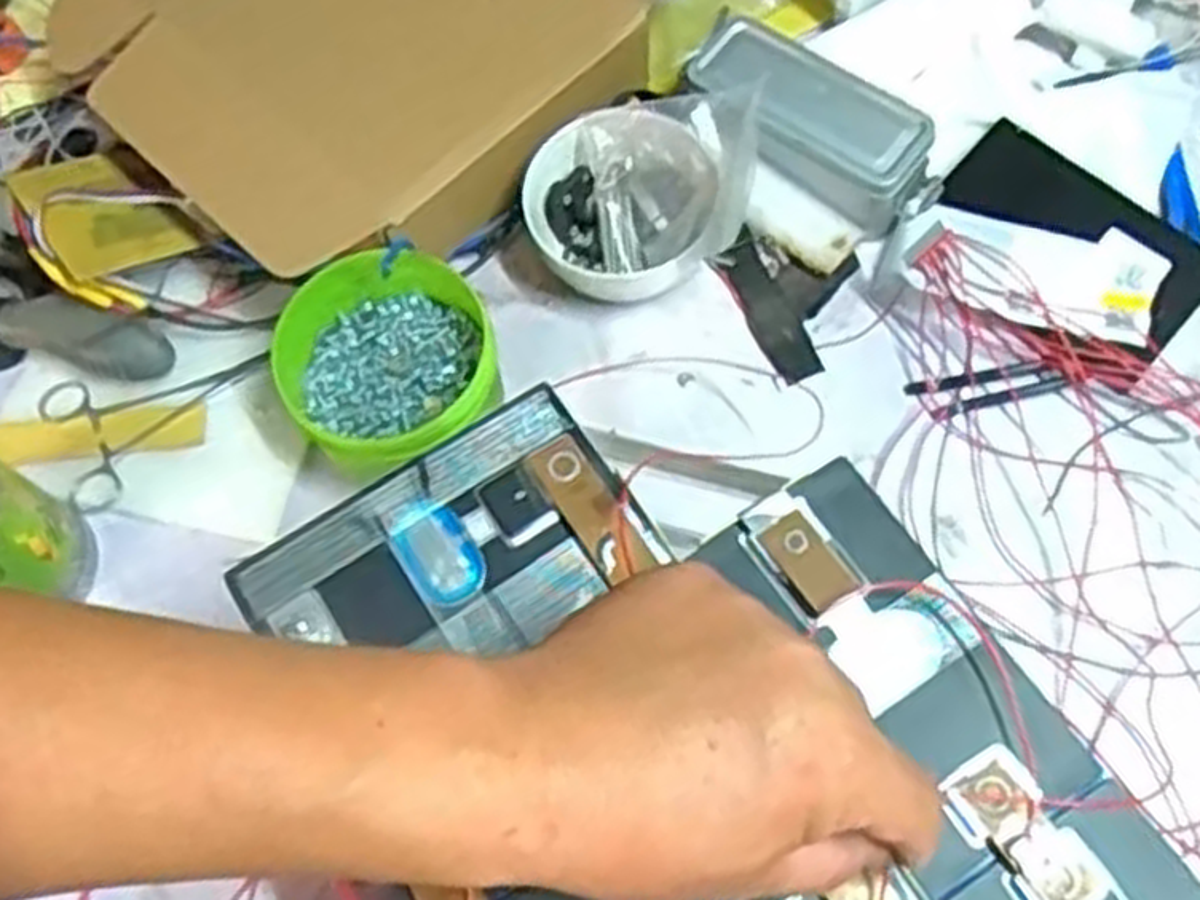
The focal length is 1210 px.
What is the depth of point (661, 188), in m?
0.679
